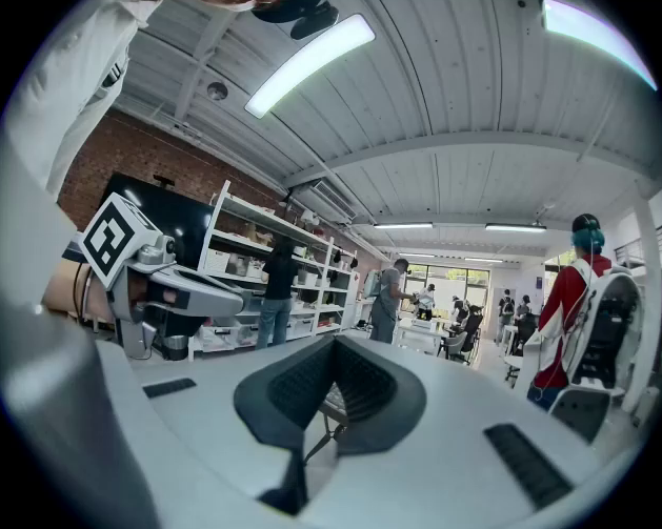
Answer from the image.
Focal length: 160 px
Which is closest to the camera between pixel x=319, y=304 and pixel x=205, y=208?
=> Pixel x=205, y=208
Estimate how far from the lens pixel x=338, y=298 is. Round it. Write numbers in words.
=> Three hundred seventy-three centimetres
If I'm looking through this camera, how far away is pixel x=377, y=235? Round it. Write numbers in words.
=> Four hundred seventy-four centimetres
